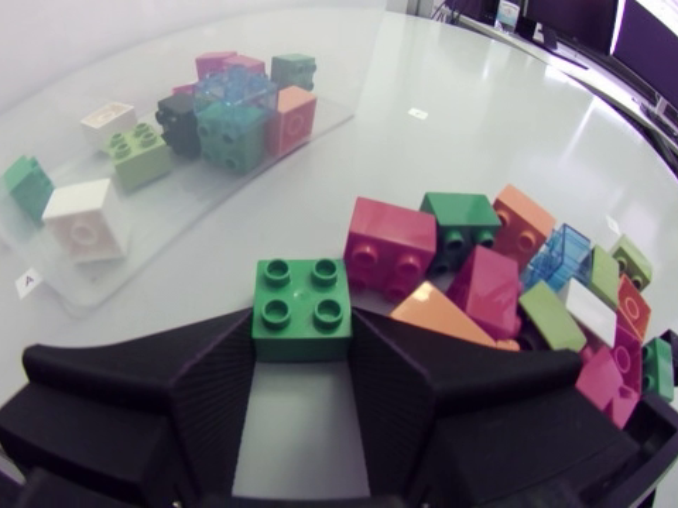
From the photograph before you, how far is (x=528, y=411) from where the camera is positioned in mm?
38

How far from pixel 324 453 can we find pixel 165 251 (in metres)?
0.11

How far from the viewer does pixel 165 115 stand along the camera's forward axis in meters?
0.09

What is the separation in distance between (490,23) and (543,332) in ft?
4.54

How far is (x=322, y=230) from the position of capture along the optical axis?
0.492ft

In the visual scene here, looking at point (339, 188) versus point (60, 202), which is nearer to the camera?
point (60, 202)

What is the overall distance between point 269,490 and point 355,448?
3.1 cm

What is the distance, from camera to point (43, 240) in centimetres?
6.9

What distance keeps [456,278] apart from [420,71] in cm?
30.6

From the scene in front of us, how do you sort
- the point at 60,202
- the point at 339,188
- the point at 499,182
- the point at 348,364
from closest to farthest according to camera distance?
1. the point at 60,202
2. the point at 348,364
3. the point at 339,188
4. the point at 499,182

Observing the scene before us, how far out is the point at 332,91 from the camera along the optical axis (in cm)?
17.5

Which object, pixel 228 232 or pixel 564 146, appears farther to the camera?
pixel 564 146

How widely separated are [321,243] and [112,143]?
0.10 meters

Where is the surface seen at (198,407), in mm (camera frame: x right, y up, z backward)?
(-23, -27, -47)

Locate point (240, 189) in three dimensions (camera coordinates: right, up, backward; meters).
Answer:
(-0.051, 0.033, -0.159)

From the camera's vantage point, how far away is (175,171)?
0.11 metres

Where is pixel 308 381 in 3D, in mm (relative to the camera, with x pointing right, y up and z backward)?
(-10, -45, -106)

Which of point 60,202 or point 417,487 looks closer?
point 417,487

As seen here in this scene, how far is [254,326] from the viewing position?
0.326ft

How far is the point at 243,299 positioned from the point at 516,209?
12.6cm

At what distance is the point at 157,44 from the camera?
6.8cm

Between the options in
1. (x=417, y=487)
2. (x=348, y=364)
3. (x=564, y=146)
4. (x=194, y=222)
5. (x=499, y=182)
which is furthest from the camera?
(x=564, y=146)

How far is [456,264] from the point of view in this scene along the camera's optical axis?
0.429 feet
